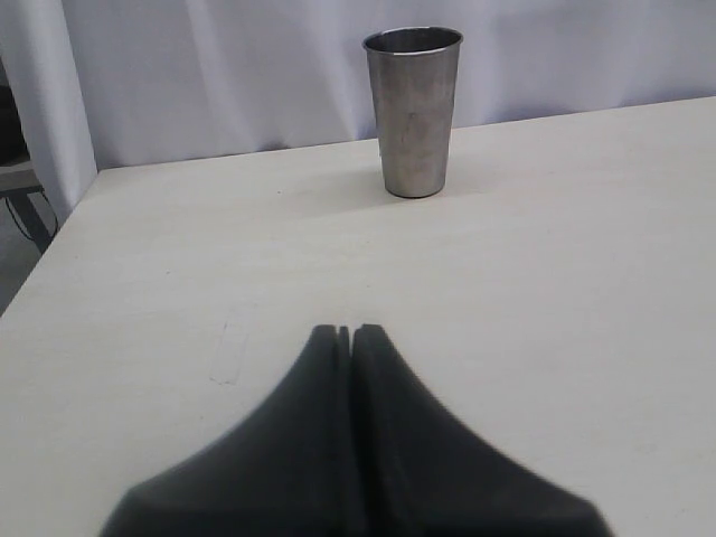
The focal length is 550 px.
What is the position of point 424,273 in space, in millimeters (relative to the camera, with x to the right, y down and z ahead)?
(55, 24, 440)

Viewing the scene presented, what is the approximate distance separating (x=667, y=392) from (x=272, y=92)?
499 mm

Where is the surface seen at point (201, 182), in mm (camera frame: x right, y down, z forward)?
(-174, -69, 624)

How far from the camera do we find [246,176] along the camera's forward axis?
629 mm

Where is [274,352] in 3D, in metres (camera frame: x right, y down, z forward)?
(-0.056, 0.076, 0.381)

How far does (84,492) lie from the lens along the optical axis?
30.5 centimetres

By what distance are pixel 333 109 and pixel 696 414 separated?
1.595 feet

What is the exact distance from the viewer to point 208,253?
499 millimetres

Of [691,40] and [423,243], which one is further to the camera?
[691,40]

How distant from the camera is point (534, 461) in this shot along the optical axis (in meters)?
0.293

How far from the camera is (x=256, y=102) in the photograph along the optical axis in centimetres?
64.8

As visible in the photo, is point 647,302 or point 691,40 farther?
point 691,40

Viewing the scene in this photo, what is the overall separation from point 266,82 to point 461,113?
23.8cm

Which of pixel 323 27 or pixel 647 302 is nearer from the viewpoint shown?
pixel 647 302

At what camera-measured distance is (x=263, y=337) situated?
0.397m

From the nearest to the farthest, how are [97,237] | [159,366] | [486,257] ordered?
[159,366]
[486,257]
[97,237]

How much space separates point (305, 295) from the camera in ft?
1.415

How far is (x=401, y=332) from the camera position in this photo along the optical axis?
38.5cm

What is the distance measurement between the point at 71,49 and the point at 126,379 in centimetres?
40.5

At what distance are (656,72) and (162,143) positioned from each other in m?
0.603

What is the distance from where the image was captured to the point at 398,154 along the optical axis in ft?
1.708

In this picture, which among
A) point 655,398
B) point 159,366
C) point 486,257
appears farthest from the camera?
point 486,257

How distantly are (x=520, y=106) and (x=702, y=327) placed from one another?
0.392 m
